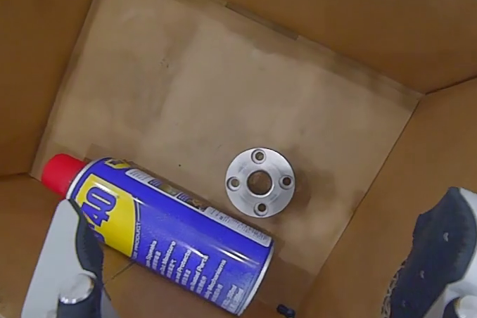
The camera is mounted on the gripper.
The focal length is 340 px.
To get to the red cap near [63, 167] in this view, which way must the round grey metal flange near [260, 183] slide, left or right?
Answer:
left
The round grey metal flange narrower than 20 mm? (Y/N)
Answer:
N
